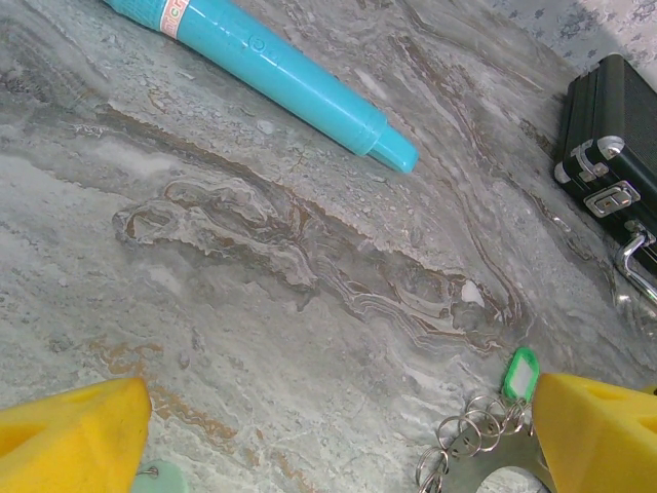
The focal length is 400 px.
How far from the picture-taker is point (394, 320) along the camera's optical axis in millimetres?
241

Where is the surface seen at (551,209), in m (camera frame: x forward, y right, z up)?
(0.383, 0.209, 0.037)

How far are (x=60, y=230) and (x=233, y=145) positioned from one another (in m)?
0.10

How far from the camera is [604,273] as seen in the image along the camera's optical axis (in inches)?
15.17

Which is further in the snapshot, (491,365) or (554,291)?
(554,291)

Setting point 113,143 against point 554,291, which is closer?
point 113,143

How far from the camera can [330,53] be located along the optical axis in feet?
1.01

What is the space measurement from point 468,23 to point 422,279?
347mm

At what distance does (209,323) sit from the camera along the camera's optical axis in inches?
7.41

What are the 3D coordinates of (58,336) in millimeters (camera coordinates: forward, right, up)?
(157, -109, -35)

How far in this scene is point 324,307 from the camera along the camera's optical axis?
0.22m

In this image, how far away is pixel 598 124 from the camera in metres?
0.38

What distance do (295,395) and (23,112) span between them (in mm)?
183

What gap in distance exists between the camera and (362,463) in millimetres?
198

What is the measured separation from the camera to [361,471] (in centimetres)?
19.6

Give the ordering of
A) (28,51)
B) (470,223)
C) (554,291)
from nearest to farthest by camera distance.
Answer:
(28,51) < (470,223) < (554,291)

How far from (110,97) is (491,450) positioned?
0.956 feet
